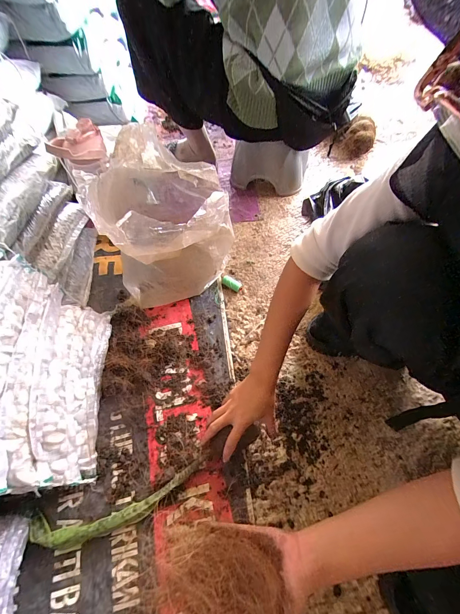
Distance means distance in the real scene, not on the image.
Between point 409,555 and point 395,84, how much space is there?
1.648 meters

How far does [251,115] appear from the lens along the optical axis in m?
0.612

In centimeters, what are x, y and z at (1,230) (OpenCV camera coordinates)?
(-37.1, -12.4, 44.1)

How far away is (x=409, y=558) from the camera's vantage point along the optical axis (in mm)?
279

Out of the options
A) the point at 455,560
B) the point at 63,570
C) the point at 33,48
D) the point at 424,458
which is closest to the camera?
the point at 455,560

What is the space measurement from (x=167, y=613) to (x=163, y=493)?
0.645ft

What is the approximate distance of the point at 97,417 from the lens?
1.775ft

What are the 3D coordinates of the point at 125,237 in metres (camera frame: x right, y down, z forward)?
(-0.147, -0.099, 0.383)

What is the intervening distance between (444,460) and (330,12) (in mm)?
872

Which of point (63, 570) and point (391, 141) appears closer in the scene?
point (63, 570)

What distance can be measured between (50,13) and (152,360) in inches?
42.15

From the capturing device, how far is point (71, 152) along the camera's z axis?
569 millimetres

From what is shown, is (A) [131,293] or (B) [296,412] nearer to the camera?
(B) [296,412]

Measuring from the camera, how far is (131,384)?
0.550 meters

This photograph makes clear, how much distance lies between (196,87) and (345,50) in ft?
1.222

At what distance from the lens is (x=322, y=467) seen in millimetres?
491

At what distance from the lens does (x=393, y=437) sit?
1.680 feet

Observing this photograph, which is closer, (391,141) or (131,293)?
(131,293)

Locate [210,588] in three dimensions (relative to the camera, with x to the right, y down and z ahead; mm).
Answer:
(-19, 281, 272)

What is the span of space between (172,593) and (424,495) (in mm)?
285

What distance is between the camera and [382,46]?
118.5 centimetres

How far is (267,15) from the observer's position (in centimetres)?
50.1

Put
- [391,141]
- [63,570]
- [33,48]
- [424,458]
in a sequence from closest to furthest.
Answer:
[63,570] < [424,458] < [33,48] < [391,141]
